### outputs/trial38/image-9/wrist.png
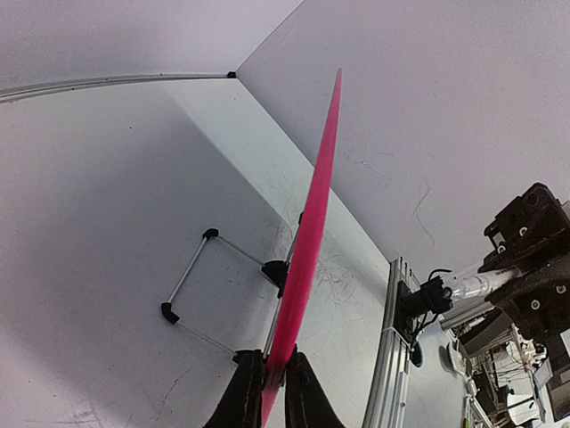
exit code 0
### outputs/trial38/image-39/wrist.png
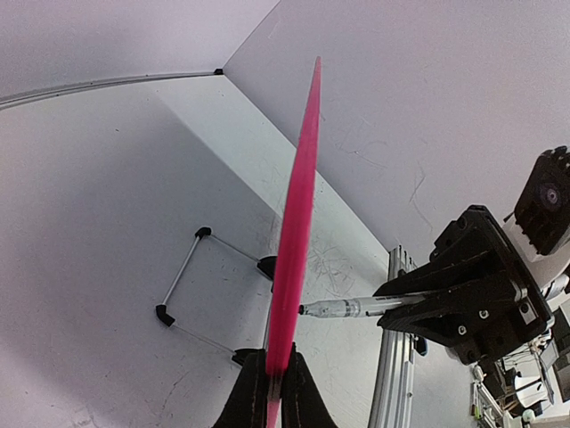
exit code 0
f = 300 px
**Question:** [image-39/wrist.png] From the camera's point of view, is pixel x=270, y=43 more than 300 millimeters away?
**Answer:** yes

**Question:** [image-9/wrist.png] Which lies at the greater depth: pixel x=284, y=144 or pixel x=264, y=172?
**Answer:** Comparing how far pixel x=284, y=144 and pixel x=264, y=172 are from the camera, the farther is pixel x=284, y=144.

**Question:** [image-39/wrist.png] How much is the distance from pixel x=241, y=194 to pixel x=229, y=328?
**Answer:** The distance of pixel x=241, y=194 from pixel x=229, y=328 is about 248 millimeters.

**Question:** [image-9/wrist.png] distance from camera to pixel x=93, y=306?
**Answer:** From the lens, pixel x=93, y=306 is about 252 millimeters away.

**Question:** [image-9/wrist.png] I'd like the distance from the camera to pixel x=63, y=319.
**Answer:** Pixel x=63, y=319 lies at roughly 222 millimeters from the camera.

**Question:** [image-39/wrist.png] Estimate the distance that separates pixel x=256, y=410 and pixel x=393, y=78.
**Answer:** Straight-line distance, pixel x=256, y=410 to pixel x=393, y=78: 785 millimeters.

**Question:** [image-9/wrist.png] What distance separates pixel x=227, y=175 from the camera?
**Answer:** The photo places pixel x=227, y=175 at a depth of 531 millimeters.

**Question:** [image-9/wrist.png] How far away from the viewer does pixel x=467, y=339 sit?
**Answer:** From where the picture was taken, pixel x=467, y=339 is about 1137 millimeters away.

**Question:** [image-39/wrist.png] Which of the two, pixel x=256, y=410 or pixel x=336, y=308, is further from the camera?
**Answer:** Of the pair pixel x=256, y=410 and pixel x=336, y=308, the one farther out is pixel x=336, y=308.

